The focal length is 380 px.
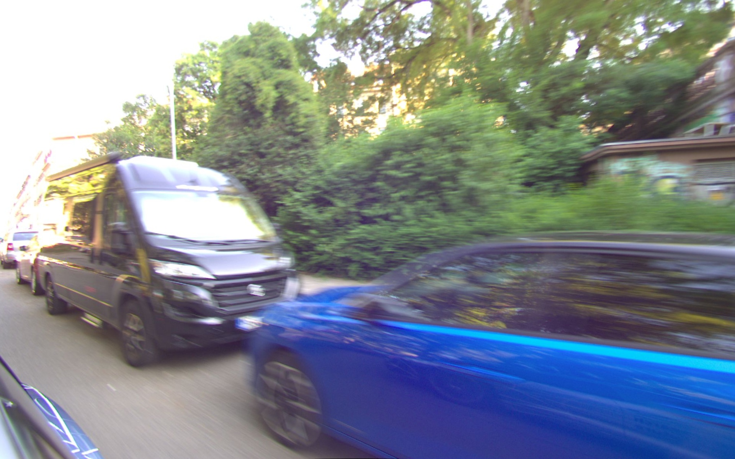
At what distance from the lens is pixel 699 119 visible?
13.4 meters

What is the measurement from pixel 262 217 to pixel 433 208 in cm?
420

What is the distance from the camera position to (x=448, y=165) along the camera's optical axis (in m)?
8.65

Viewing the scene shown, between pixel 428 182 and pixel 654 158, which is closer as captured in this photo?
pixel 428 182

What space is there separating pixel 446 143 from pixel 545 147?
6341mm

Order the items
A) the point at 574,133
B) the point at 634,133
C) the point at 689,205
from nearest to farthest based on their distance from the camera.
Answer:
the point at 689,205 < the point at 574,133 < the point at 634,133

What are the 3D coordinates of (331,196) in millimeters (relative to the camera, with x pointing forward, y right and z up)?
(10662, -835, 874)

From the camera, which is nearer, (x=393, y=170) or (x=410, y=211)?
(x=410, y=211)

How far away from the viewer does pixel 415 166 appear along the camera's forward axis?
9.35m

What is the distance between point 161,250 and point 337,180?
271 inches

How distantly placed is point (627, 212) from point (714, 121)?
893 centimetres

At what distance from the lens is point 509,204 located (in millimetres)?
8410

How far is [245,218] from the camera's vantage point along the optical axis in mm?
5765

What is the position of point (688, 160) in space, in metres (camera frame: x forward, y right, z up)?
(9.80, 8.39, 1.68)

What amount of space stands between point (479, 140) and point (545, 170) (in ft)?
14.2

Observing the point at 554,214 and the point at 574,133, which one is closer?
the point at 554,214

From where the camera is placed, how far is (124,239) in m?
4.35

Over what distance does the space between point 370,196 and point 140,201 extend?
18.6ft

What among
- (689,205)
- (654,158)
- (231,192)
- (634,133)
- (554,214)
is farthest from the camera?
(634,133)

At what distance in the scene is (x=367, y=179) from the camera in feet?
33.7

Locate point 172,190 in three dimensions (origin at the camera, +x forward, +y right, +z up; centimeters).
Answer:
(493, -245, 48)

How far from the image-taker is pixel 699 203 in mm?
8393

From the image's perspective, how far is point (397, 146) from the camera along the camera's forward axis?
31.5 feet
